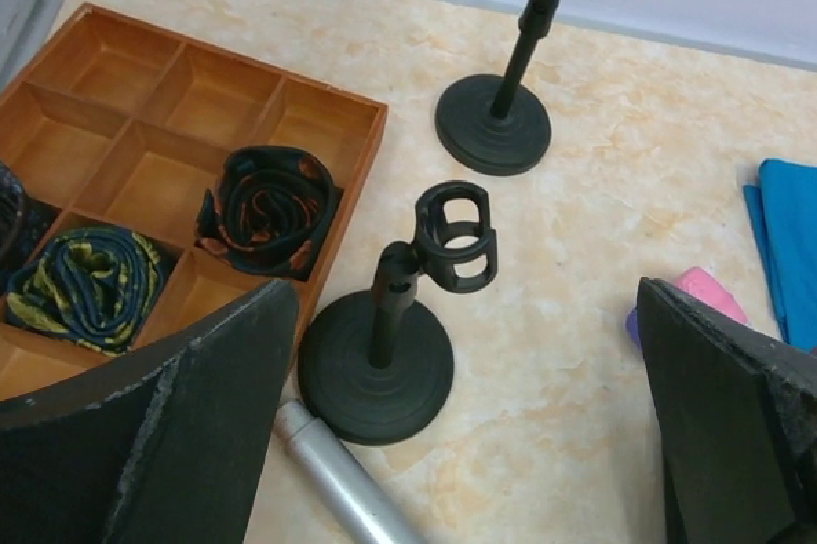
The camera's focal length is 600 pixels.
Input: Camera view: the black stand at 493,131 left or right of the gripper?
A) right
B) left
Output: A
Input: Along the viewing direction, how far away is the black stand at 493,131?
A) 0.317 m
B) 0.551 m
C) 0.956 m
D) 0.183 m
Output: B
